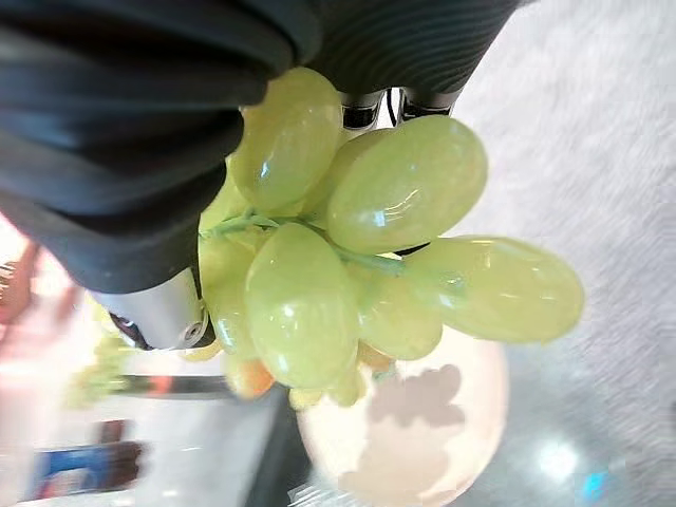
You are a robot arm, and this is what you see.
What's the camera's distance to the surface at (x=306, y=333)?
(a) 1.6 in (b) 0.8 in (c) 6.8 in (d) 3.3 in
(d) 3.3 in
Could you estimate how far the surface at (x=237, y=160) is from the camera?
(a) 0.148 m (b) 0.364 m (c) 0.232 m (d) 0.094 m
(d) 0.094 m
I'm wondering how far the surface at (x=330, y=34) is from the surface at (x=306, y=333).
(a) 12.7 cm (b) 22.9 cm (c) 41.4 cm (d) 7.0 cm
(d) 7.0 cm
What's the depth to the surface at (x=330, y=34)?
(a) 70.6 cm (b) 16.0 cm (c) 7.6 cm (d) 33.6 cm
(c) 7.6 cm
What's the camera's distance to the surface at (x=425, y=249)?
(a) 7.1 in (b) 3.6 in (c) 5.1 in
(b) 3.6 in
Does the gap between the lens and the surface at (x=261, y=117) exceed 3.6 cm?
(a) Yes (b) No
(a) Yes
